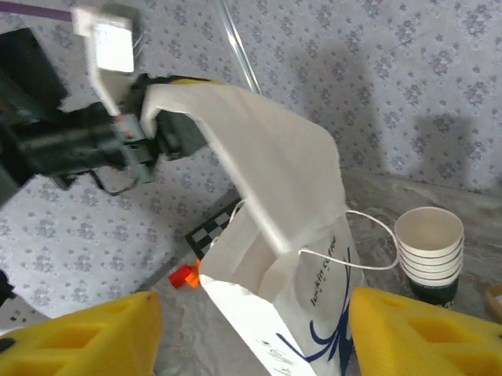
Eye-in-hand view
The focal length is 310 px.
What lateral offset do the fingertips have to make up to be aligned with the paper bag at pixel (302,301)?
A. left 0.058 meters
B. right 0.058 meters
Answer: B
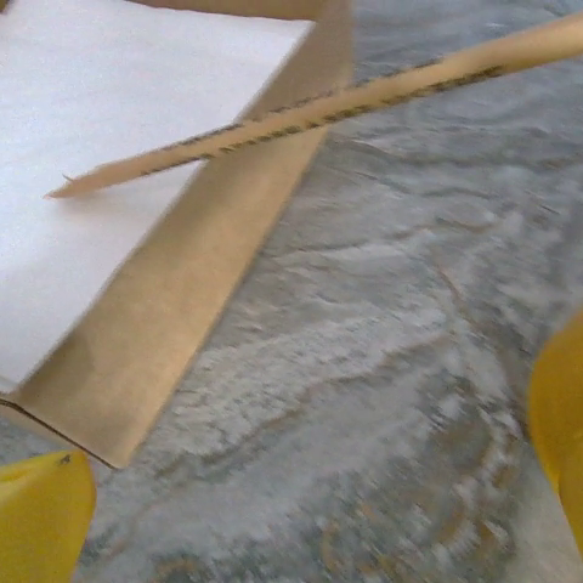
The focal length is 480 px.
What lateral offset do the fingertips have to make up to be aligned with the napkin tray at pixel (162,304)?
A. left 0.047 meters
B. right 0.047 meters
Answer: A
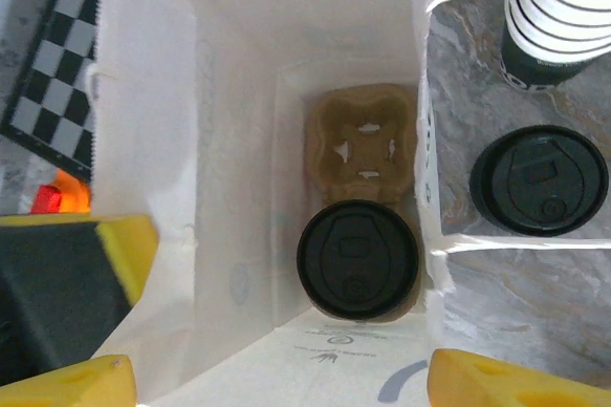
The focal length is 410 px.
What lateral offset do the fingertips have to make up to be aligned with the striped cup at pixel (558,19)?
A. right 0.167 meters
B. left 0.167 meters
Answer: A
